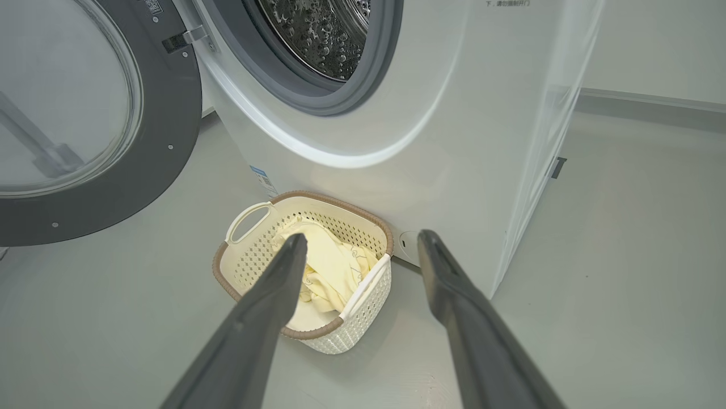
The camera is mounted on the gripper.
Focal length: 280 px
- Give me the range from the camera to the clothes seen at column 328, row 266.
1: 95.7 centimeters
2: 45.3 centimeters
3: 21.4 centimeters
- 2: 45.3 centimeters
- Tell which is farther away: the basket seen at column 249, row 255 or the spot at pixel column 467, row 304.
1: the spot at pixel column 467, row 304
2: the basket seen at column 249, row 255
- 2: the basket seen at column 249, row 255
- What's the camera depth reading for the spot at pixel column 193, row 286?
1: 62.6 centimeters
2: 130.0 centimeters
- 1: 62.6 centimeters
